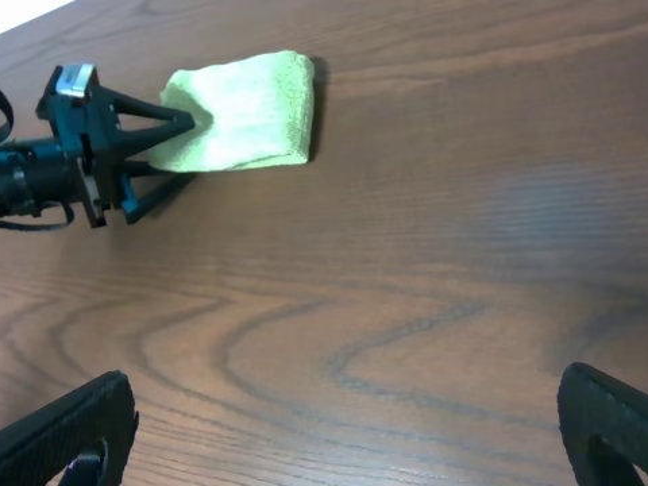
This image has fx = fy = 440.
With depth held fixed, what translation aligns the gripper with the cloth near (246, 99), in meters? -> Move 0.08 meters to the left and 0.03 meters up to align with the cloth.
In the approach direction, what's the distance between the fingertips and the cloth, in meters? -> 0.31 meters in the pointing direction.
